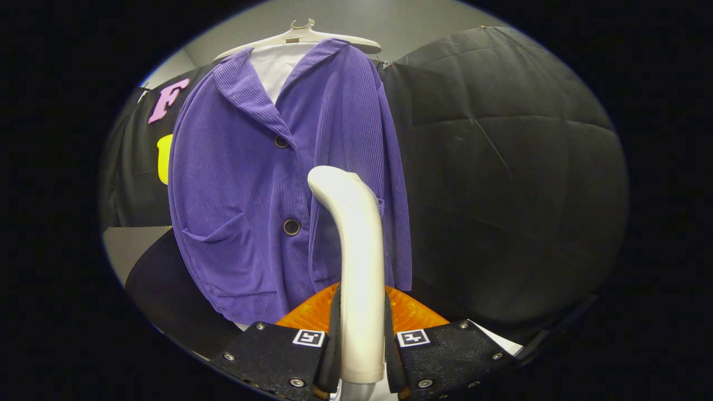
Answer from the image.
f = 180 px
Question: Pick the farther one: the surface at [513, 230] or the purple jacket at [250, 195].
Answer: surface at [513, 230]

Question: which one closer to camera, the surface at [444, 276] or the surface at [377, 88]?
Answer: surface at [377, 88]

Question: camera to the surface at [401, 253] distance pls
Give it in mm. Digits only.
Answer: 322

